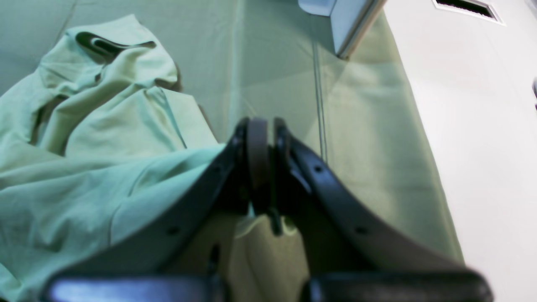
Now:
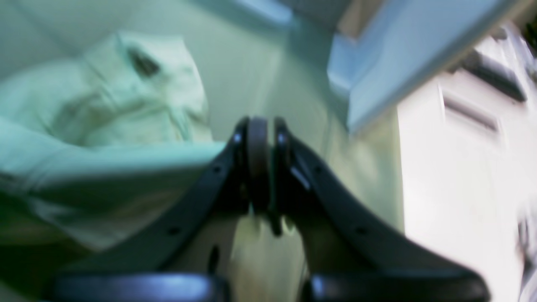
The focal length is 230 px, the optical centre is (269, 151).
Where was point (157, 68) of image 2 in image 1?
[116, 51]
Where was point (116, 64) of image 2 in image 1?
[73, 59]
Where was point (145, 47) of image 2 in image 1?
[95, 32]
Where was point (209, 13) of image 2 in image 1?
out of view
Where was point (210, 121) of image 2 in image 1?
[190, 89]
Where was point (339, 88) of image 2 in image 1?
[316, 16]
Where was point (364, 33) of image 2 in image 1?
out of view
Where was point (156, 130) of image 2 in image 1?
[135, 112]
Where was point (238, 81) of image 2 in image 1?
[205, 40]
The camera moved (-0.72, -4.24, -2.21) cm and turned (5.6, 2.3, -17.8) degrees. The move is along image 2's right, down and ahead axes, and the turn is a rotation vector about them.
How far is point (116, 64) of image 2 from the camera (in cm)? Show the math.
Match in image 1: (73, 59)
Lens distortion: small
Corrected for the turn = (73, 59) rotated by (-5.6, -2.3, 17.8) degrees = (100, 26)
Disparity in y = 26 - 64 = -38 px
Pixels from centre = 26 - 151 = -125 px
Depth = (focal length * move down - pixels from centre * move ahead) / disparity = (230 * (-4.24) - (-125) * (-2.21)) / (-38) = (-975.2 - 276.25) / (-38) = -1251.45 / (-38) = 32.9 cm
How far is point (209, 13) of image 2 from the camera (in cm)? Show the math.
Match in image 1: out of view, so can't triangulate
Depth by eye ~ 42.3 cm
